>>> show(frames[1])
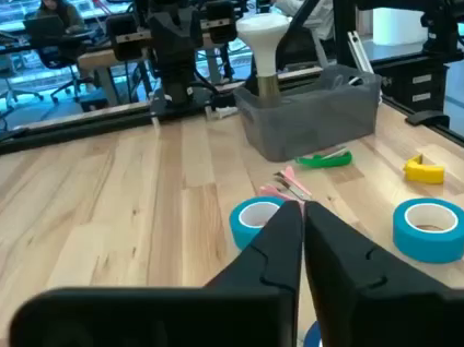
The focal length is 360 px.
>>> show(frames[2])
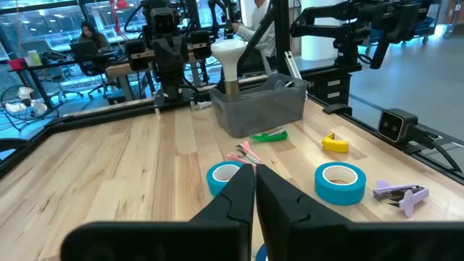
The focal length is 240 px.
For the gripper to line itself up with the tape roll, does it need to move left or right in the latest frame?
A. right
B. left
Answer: A
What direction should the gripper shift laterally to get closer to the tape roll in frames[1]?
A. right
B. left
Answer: A
